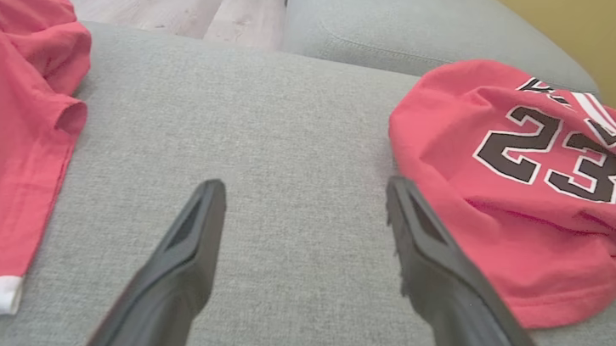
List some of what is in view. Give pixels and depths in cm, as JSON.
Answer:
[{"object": "jersey", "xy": [481, 203], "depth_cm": 26.5}]

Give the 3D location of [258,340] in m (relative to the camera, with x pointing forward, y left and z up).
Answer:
(0.193, 0.023, -0.077)

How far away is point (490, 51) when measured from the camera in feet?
2.368

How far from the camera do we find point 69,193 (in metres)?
0.230

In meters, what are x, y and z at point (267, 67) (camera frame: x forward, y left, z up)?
(0.415, 0.041, 0.107)

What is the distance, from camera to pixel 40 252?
0.662 ft

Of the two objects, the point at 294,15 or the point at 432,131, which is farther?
the point at 294,15

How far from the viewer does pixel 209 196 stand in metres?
0.096

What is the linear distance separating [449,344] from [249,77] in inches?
13.45

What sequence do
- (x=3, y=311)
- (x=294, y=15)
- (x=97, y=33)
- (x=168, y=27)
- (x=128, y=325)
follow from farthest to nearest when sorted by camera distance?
(x=168, y=27), (x=294, y=15), (x=97, y=33), (x=3, y=311), (x=128, y=325)

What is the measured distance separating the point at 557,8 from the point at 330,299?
3.503ft

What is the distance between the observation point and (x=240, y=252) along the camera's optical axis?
0.224m

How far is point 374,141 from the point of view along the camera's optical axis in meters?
0.327

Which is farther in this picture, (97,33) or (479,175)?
(97,33)

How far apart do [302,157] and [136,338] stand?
0.233 metres

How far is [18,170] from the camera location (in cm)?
22.7

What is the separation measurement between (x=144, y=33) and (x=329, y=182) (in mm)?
291

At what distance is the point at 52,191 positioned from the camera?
8.88 inches
